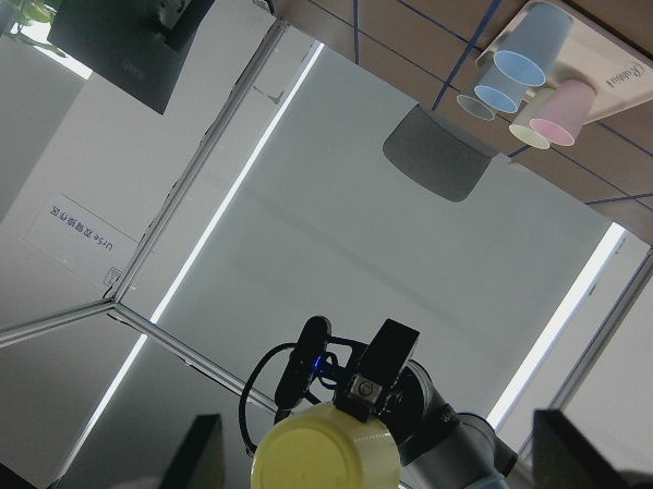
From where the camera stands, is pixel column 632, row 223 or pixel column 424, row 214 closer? Pixel column 632, row 223 is closest.
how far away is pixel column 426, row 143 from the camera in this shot The depth is 6.9 feet.
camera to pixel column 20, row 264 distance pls Somewhere near 8.6 feet.
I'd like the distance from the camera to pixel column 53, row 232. Roughly 8.6 feet from the viewpoint.
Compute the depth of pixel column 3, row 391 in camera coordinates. Looks like 8.7 feet.
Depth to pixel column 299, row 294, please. It's roughly 8.4 feet from the lens.
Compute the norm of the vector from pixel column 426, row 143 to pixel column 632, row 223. Somewhere around 3.2 feet.
